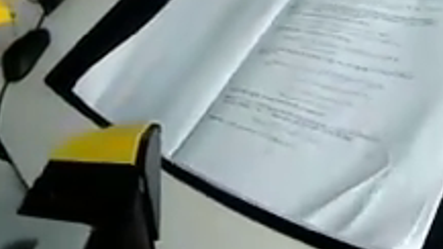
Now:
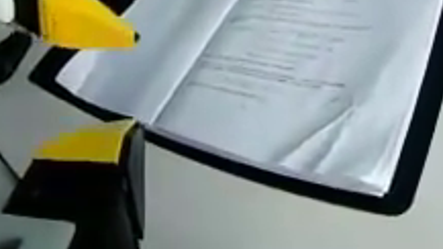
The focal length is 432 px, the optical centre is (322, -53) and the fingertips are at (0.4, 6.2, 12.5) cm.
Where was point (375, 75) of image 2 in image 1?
[413, 132]
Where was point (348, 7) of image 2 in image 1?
[387, 49]
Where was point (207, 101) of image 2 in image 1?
[231, 140]
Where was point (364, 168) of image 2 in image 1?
[396, 234]
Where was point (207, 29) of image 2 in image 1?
[233, 58]
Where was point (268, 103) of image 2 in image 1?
[297, 150]
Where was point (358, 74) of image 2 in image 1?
[395, 129]
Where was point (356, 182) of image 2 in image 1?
[386, 247]
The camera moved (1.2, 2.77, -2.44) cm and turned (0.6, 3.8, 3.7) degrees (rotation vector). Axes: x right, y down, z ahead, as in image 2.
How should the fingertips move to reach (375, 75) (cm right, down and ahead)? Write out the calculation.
Match in image 1: (413, 132)
Lens distortion: too large to triangulate
Depth ≈ 25.7 cm
Right of the camera ≈ 3.3 cm
Down from the camera ≈ 7.9 cm
Offset = (right, down, depth) − fingertips = (3.3, 7.9, 25.7) − (0.4, 6.2, 12.5) = (2.9, 1.7, 13.2) cm
Between the fingers? no
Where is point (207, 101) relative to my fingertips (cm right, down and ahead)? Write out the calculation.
Match in image 1: (231, 140)
Lens distortion: too large to triangulate
Depth ≈ 28.9 cm
Right of the camera ≈ -8.3 cm
Down from the camera ≈ 11.1 cm
Offset = (right, down, depth) − fingertips = (-8.3, 11.1, 28.9) − (0.4, 6.2, 12.5) = (-8.7, 4.9, 16.4) cm
Between the fingers? no
